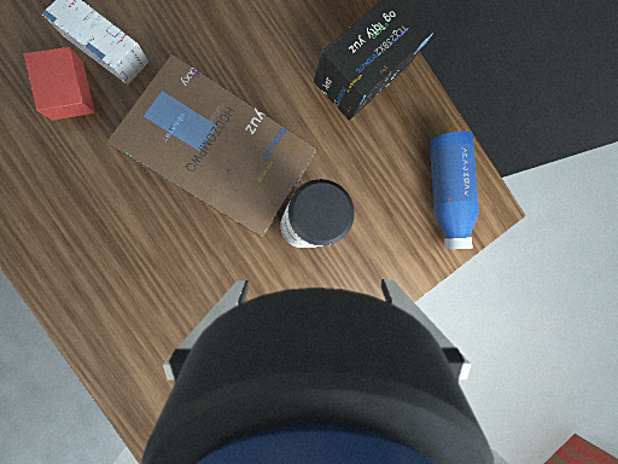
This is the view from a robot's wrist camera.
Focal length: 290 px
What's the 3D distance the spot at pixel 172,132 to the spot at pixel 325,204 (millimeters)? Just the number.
190
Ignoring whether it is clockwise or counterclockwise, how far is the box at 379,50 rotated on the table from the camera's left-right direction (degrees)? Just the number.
44
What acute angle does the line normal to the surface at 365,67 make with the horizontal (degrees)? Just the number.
90
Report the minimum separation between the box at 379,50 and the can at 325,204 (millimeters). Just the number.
122
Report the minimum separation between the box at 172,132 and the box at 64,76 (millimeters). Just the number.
53
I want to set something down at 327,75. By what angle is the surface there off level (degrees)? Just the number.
90
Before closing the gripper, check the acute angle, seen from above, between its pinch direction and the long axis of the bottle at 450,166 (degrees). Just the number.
88
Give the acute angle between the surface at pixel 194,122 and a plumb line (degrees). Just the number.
90
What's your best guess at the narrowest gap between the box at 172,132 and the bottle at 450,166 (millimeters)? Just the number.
149
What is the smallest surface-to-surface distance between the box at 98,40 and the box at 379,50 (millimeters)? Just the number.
195
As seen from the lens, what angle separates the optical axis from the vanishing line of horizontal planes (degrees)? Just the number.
81
